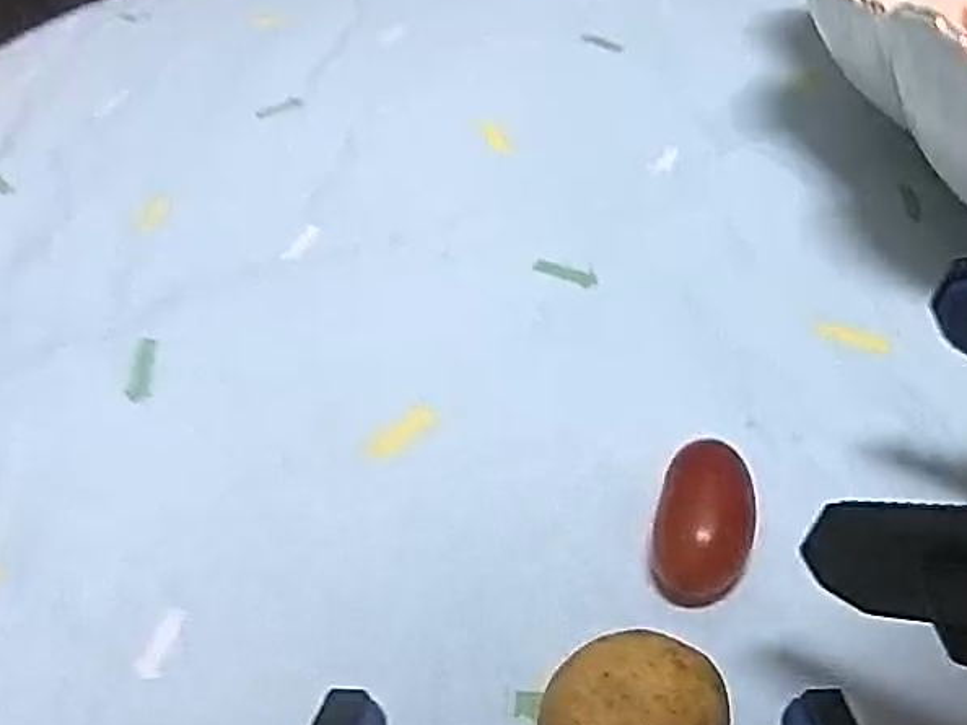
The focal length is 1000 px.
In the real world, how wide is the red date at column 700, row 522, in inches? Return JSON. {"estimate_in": 0.7}
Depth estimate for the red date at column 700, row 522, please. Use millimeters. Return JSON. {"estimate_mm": 167}
